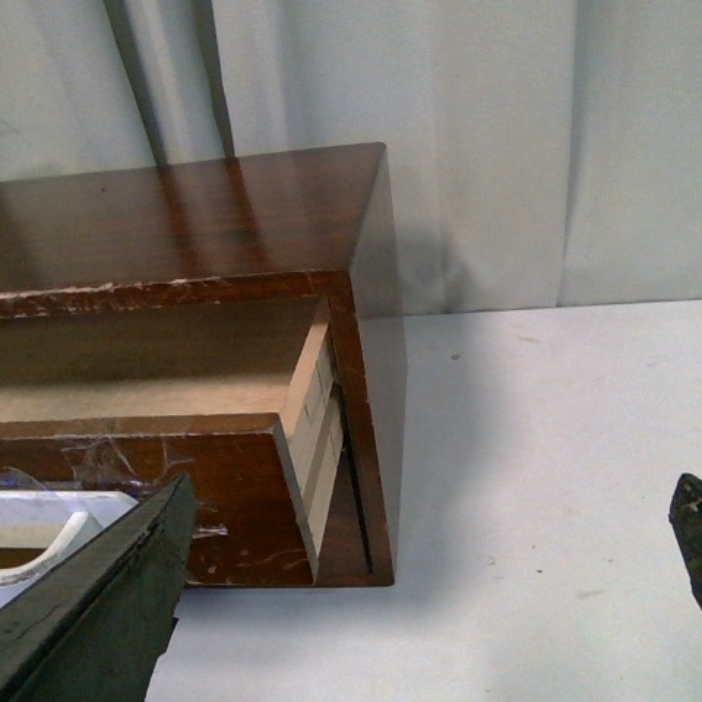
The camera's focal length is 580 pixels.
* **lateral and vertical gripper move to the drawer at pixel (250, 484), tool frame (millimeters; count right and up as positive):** [-51, -69]
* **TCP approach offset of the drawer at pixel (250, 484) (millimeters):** 77
